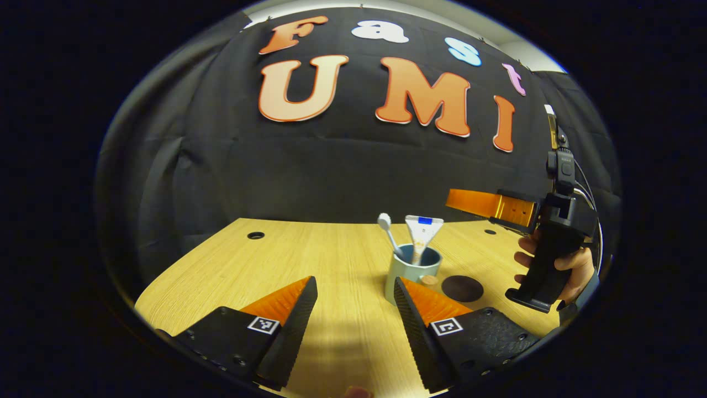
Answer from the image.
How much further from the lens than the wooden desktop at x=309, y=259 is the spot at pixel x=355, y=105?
The distance from the camera to the spot at pixel x=355, y=105 exceeds that to the wooden desktop at x=309, y=259 by 0.095 m.
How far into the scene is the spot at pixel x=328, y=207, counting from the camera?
From the viewpoint of this photo, the spot at pixel x=328, y=207 is 0.667 m away.
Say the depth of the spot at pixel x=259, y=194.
From the look of it, the spot at pixel x=259, y=194 is 0.632 m from the camera.
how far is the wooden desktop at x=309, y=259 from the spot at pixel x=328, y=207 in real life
distance from the spot at pixel x=328, y=207 to the wooden desktop at x=309, y=259 is roughly 0.282 m
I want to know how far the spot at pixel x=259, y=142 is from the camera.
The camera sees the spot at pixel x=259, y=142 at a depth of 0.561 m.
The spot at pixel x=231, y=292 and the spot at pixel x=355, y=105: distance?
The estimated distance from the spot at pixel x=355, y=105 to the spot at pixel x=231, y=292 is 0.692 m.
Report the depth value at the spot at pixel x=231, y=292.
From the lens, the spot at pixel x=231, y=292 is about 0.245 m away.
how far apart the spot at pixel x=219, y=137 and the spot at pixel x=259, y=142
The estimated distance from the spot at pixel x=259, y=142 to the spot at pixel x=219, y=137 is 0.186 m.
